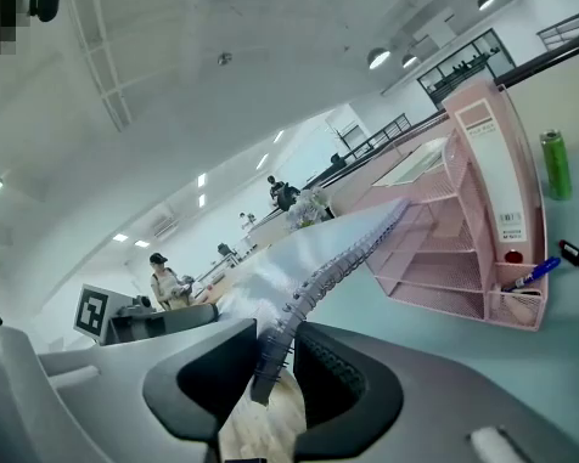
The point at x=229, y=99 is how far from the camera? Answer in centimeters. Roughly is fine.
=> 246
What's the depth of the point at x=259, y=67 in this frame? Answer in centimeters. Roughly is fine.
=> 255
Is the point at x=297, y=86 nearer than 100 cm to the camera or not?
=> no
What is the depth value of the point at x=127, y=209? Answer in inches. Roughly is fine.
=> 73
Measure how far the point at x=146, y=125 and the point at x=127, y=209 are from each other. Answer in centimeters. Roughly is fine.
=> 122
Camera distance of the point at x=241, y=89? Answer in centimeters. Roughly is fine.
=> 251
